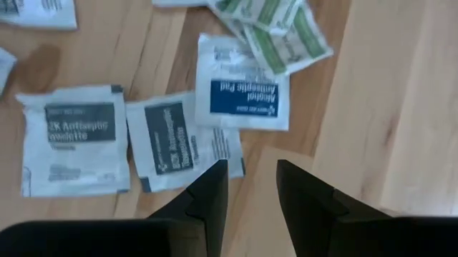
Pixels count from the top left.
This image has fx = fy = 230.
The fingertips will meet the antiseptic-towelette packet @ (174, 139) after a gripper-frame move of 4 cm to the left, 1 cm up and 2 cm forward.
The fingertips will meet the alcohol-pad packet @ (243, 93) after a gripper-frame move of 1 cm to the left, 3 cm up and 3 cm forward.
